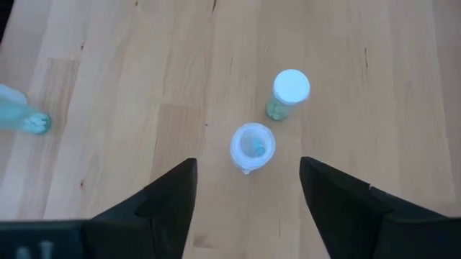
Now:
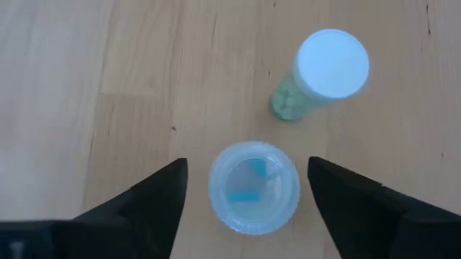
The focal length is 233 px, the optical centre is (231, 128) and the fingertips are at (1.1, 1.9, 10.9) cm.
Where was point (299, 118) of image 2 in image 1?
[283, 118]
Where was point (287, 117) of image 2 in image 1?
[276, 118]
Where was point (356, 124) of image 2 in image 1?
[319, 123]
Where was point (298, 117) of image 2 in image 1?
[282, 118]
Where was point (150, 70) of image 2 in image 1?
[191, 90]
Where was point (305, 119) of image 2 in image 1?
[287, 119]
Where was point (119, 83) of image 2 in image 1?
[172, 98]
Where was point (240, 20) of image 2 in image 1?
[247, 59]
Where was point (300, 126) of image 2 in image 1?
[284, 124]
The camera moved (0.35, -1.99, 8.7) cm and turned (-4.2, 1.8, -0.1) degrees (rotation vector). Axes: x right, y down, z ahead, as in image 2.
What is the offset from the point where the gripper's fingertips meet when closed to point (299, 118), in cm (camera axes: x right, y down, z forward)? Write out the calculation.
Match in image 1: (283, 118)
Lens distortion: small
Without the rotation = (283, 118) rotated by (4.2, -1.8, 0.1) degrees = (276, 101)
Disparity in x = 276 − 299 = -23 px
Pixels from centre = 276 − 231 = 45 px
Depth = (focal length × move right − pixels from centre × move ahead) ÷ disparity = (233 × 0.35 − 45 × 8.7) ÷ (-23) = (81.55 − 391.5) ÷ (-23) = -309.95 ÷ (-23) = 13.5 cm
Right of the camera = (x − centre x) × depth ÷ focal length = (299 − 231) × 13.5 ÷ 233 = 3.9 cm
Down from the camera = (y − centre y) × depth ÷ focal length = (118 − 128) × 13.5 ÷ 233 = -0.6 cm
From the fingertips = (right, down, depth) − fingertips = (3.9, -0.6, 13.5) − (1.1, 1.9, 10.9) = (2.8, -2.5, 2.6) cm
Would the fingertips close on that exact spot? no
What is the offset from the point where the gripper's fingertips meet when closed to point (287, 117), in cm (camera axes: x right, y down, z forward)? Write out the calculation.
Match in image 1: (276, 118)
Lens distortion: small
Without the rotation = (276, 118) rotated by (4.2, -1.8, 0.1) degrees = (269, 101)
Disparity in x = 269 − 287 = -18 px
Pixels from centre = 269 − 231 = 38 px
Depth = (focal length × move right − pixels from centre × move ahead) ÷ disparity = (233 × 0.35 − 38 × 8.7) ÷ (-18) = (81.55 − 330.6) ÷ (-18) = -249.05 ÷ (-18) = 13.8 cm
Right of the camera = (x − centre x) × depth ÷ focal length = (287 − 231) × 13.8 ÷ 233 = 3.3 cm
Down from the camera = (y − centre y) × depth ÷ focal length = (117 − 128) × 13.8 ÷ 233 = -0.7 cm
From the fingertips = (right, down, depth) − fingertips = (3.3, -0.7, 13.8) − (1.1, 1.9, 10.9) = (2.2, -2.6, 2.9) cm
Would the fingertips close on that exact spot? no
